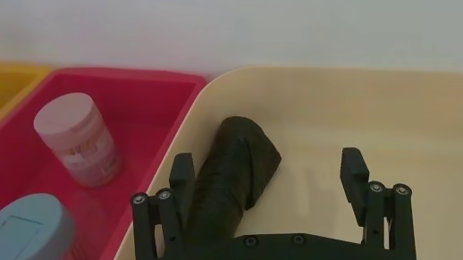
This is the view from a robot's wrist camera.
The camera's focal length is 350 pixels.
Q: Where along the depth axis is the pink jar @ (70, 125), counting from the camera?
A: 284 millimeters.
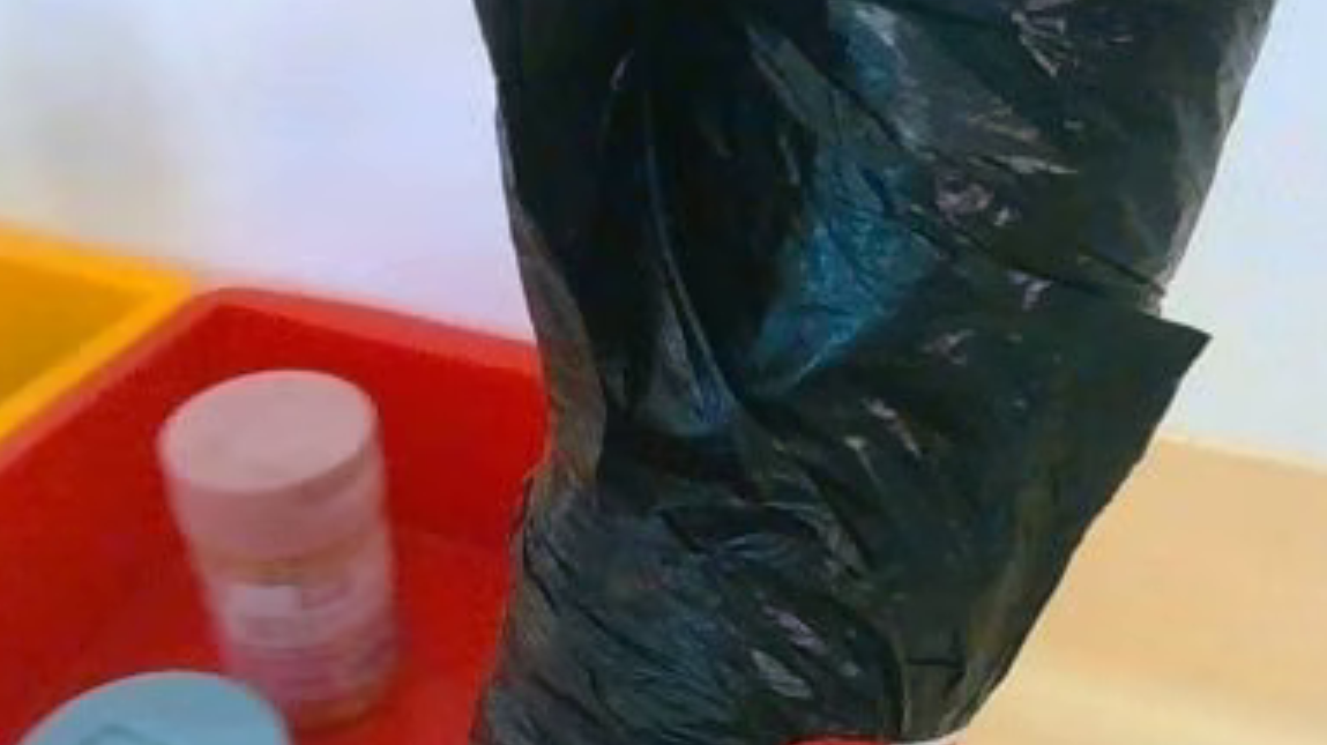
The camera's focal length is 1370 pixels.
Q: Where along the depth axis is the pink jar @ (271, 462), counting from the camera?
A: 309 millimeters.
